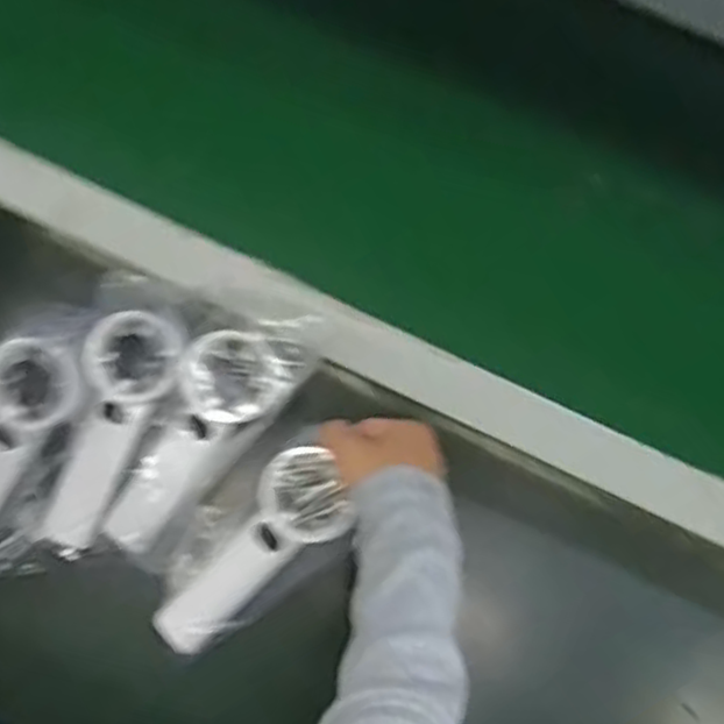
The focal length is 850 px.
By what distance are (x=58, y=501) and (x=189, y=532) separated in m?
0.09

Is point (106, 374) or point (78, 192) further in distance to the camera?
point (78, 192)

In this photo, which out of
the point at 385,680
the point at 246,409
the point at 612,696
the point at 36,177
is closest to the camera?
the point at 385,680

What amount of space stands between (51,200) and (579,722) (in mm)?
586

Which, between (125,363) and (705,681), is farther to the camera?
(705,681)

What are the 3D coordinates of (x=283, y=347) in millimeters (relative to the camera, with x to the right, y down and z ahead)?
(-50, -9, 541)

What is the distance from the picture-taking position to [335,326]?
59.1cm

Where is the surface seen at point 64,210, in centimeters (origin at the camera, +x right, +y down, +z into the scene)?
(-21.6, -11.0, 61.6)

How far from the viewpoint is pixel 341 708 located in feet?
1.27

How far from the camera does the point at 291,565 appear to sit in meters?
0.53

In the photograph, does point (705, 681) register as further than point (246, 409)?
Yes

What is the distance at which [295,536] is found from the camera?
0.52 meters

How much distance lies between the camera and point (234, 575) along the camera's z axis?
53.5 cm

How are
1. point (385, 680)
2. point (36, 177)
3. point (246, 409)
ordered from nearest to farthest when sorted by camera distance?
point (385, 680) → point (246, 409) → point (36, 177)

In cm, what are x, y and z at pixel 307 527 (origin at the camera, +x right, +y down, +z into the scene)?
(-3.3, 10.1, 52.0)

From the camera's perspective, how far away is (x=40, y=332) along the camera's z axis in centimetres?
52.7

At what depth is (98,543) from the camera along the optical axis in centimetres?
55.0

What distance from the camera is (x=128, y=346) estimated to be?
537 mm

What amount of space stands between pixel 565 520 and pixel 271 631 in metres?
0.24

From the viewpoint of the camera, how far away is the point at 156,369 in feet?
1.76

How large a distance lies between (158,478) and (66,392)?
0.263 feet

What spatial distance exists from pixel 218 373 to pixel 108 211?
173 mm

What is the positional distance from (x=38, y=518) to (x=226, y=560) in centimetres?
12.9
